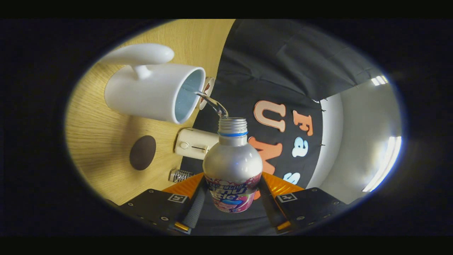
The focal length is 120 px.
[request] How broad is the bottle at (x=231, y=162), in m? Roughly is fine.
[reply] 0.06 meters
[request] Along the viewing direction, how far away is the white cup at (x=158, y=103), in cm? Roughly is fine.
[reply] 8 centimeters
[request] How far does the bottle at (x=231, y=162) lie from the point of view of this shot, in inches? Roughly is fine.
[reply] 4 inches
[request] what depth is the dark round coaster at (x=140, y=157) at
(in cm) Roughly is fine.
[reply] 18 centimeters
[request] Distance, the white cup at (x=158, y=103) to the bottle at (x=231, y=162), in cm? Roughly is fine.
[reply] 9 centimeters
